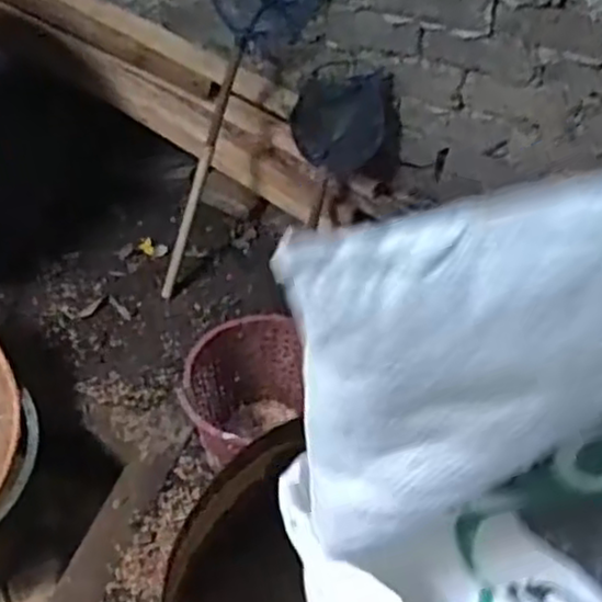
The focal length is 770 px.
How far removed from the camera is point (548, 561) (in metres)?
0.62

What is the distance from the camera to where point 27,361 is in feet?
5.70

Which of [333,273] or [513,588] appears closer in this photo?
[333,273]

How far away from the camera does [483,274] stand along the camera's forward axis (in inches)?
14.09

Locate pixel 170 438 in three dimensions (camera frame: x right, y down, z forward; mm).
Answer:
(-273, 287, 1577)

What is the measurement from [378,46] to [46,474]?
116.3 cm

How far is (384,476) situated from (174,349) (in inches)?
50.79

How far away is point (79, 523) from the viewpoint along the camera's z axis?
5.432 feet

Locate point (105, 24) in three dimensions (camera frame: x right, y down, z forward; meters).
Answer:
(-0.465, -0.655, 1.848)

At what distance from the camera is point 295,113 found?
1.81m

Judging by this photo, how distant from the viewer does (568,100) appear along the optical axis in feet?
5.28

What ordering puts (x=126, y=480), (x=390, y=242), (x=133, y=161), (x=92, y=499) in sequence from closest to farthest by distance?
(x=390, y=242) < (x=126, y=480) < (x=92, y=499) < (x=133, y=161)

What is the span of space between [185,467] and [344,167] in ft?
2.65

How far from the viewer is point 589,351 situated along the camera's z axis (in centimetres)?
37.4

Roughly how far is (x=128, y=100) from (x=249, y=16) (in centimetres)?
41.1

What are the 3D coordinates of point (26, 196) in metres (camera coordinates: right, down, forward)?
(-0.818, -0.311, 2.261)

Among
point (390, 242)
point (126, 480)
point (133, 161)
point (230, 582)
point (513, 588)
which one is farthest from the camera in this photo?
point (133, 161)

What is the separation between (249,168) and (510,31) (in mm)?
674

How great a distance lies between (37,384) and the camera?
1.72m

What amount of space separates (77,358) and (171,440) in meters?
0.31

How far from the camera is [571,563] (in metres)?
0.61

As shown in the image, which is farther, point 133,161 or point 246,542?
point 133,161

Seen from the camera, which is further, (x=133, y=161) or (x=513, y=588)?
(x=133, y=161)
